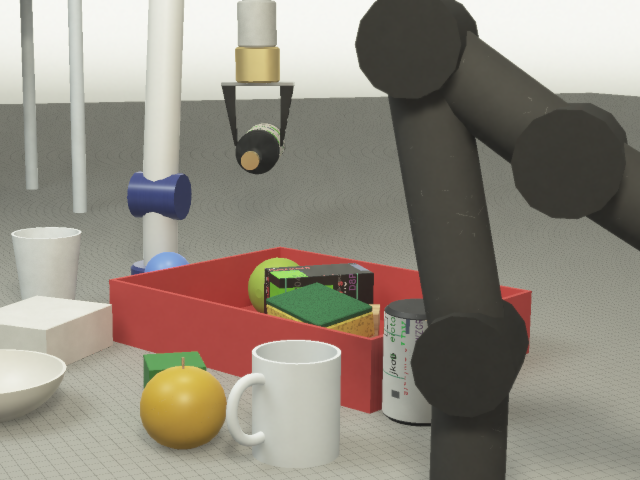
distance from camera to the cup at (47, 261): 1.46 m
the mug at (291, 404) to the cup at (47, 261) dist: 0.58 m
camera-nearest of point (405, 308) and the bottle at (260, 148): point (405, 308)
the box at (57, 327) depth estimate: 1.27 m
point (147, 421) distance from lens: 1.02 m
camera-to-mug at (291, 404) distance: 0.99 m
